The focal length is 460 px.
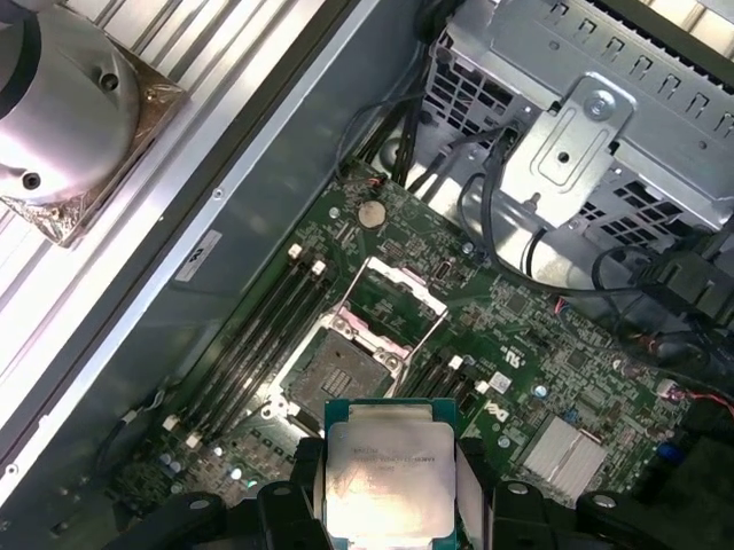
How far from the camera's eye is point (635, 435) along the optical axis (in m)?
0.32

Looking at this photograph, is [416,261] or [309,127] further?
[416,261]

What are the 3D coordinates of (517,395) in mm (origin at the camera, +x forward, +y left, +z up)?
(323, -109, -83)

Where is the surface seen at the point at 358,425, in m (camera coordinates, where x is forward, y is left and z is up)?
(0.155, 0.002, -0.050)

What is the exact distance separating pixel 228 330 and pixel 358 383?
101mm

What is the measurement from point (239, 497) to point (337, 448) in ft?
0.69

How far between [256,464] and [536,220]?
24.8cm

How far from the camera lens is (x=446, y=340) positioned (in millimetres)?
327

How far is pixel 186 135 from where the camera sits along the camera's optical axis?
368mm

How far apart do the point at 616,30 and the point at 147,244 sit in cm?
27.6

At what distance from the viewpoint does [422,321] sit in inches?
12.94

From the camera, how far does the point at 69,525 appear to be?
0.808 ft

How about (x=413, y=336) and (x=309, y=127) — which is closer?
(x=309, y=127)

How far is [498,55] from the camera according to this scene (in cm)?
26.0

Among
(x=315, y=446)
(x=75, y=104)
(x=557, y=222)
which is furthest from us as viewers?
(x=75, y=104)

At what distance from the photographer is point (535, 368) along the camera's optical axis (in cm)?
32.5

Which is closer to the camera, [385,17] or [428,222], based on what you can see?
[385,17]

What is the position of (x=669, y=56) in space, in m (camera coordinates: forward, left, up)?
(0.257, -0.174, 0.128)

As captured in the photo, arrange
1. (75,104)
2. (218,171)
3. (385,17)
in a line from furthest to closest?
1. (75,104)
2. (385,17)
3. (218,171)

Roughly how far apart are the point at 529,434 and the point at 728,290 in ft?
0.50

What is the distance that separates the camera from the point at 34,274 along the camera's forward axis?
1.191ft

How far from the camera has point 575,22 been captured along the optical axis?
25.8cm

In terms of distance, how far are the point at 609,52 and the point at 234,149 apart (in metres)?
0.22
